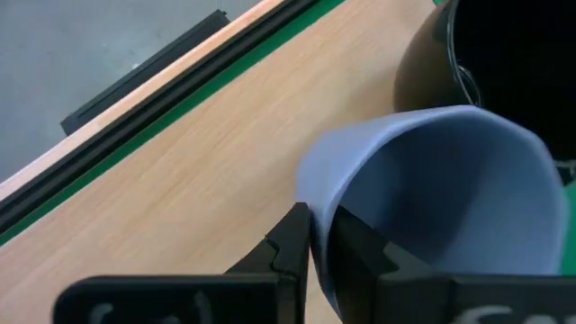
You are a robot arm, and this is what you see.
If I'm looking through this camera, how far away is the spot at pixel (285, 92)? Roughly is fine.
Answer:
20 centimetres
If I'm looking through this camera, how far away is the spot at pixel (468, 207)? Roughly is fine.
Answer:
13 centimetres
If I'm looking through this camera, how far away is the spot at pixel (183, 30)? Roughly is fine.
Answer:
126 centimetres
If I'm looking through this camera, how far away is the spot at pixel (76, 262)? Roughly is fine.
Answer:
17 centimetres
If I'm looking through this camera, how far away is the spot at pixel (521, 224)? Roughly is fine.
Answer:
11 centimetres
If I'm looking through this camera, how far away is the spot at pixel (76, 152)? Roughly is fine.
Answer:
30 centimetres
